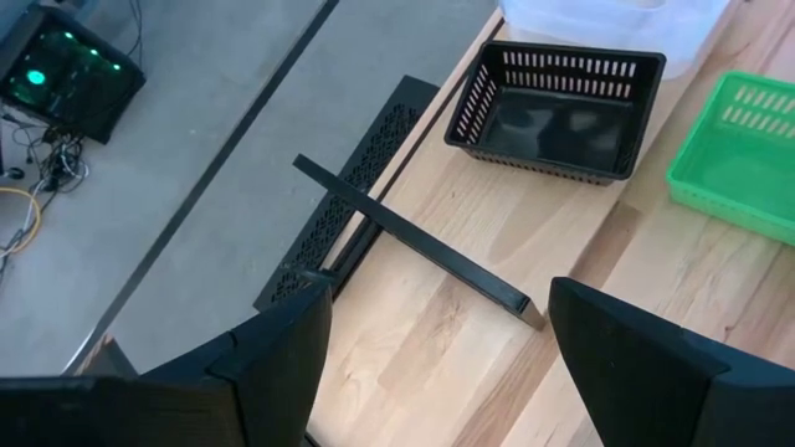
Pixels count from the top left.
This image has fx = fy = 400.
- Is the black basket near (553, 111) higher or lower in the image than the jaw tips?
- In the image, the black basket near (553, 111) appears higher than the jaw tips.
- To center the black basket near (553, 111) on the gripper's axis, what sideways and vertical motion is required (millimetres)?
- The gripper should go 140 mm to the right and 28 mm up.
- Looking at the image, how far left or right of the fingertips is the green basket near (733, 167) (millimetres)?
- Looks like 294 mm to the right.
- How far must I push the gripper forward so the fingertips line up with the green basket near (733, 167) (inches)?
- 10.5 in ahead.
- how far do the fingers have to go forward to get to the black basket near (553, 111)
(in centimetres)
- Roughly 32.0 cm ahead of the tips.
